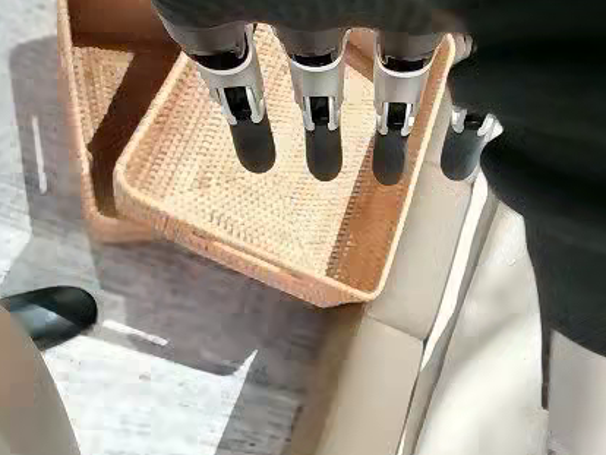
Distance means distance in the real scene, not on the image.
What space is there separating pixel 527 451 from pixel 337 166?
31.2cm

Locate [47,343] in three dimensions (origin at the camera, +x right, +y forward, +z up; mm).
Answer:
(-286, 538, -132)

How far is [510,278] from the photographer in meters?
0.430

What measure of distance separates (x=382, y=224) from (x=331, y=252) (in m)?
0.076

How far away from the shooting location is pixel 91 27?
608 millimetres

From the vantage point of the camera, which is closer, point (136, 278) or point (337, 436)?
point (337, 436)

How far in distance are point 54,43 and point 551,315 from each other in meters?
0.686

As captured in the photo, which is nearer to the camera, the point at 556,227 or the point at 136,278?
the point at 556,227

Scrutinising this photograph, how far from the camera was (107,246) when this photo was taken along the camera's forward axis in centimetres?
59.2

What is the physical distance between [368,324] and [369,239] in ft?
0.324

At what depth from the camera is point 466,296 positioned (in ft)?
1.530

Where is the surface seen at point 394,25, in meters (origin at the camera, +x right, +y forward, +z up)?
(0.016, 0.081, 0.035)

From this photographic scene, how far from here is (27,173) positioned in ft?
1.892

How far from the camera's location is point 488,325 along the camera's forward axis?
0.417 metres

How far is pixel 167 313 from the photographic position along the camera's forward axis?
1.972 feet

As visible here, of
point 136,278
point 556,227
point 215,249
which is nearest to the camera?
point 556,227

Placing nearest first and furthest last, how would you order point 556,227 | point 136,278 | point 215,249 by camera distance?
point 556,227 → point 215,249 → point 136,278

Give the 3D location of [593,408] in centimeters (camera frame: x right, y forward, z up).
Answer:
(4.5, 6.4, -2.8)

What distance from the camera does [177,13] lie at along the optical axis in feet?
0.309

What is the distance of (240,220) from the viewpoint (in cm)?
51.8

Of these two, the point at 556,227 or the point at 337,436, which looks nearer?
the point at 556,227

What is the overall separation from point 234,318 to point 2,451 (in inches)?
17.61

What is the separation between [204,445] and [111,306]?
21.4 centimetres
